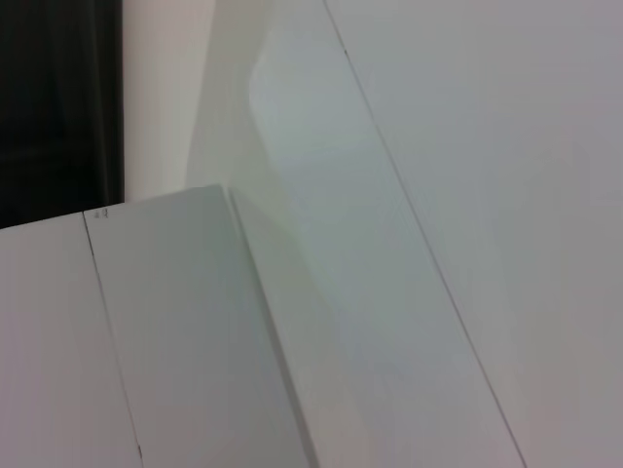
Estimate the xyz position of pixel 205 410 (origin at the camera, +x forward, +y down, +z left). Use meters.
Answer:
(1.421, 0.418, 0.269)

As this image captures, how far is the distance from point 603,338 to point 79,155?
158.17 inches

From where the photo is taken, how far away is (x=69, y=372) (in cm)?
141.7

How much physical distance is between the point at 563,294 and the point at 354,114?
39.2 cm

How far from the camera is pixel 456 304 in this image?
0.708m

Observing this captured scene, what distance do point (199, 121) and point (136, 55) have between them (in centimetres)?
92.1

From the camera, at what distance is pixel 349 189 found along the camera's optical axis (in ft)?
2.890

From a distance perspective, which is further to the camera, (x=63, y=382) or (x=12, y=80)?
(x=12, y=80)

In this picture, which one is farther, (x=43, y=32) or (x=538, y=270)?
(x=43, y=32)

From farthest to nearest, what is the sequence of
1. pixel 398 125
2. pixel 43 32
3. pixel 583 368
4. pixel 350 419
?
pixel 43 32, pixel 350 419, pixel 398 125, pixel 583 368

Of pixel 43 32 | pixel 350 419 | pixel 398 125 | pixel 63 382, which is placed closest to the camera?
pixel 398 125

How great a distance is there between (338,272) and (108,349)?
2.470 ft

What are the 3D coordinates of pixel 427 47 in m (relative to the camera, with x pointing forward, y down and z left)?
(0.655, -0.209, -0.121)

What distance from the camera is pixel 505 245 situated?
2.002 feet

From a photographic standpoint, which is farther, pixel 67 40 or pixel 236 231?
pixel 67 40

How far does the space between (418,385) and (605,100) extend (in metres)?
0.481

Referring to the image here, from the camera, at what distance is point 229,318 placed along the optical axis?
1.506m

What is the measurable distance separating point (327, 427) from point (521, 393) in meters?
0.687

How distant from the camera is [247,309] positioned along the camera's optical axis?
1517 millimetres

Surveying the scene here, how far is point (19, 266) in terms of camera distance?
1.494 m

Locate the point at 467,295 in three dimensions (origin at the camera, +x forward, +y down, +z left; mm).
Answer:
(684, 69, -173)

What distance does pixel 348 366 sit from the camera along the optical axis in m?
1.040

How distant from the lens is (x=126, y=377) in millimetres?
1430
